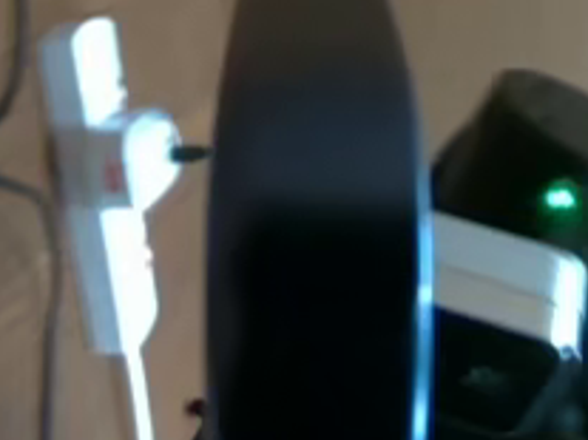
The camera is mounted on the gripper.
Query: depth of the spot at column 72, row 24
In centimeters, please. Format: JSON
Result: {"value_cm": 55.3}
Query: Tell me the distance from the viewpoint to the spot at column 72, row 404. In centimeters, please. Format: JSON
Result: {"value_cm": 55.9}
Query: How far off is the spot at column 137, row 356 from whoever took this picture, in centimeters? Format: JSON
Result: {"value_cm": 66.4}
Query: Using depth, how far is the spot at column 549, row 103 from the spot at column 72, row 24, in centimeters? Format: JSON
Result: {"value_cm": 36.3}
